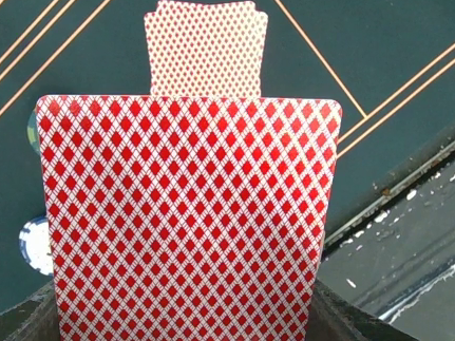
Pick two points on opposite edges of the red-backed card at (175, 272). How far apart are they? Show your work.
Real span ≈ 6.2 cm
Edges: (55, 272), (315, 272)
Span in the image = 315 - 55 = 260 px
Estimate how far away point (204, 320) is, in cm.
11.3
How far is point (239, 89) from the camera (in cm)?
27.0
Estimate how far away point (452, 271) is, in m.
0.312
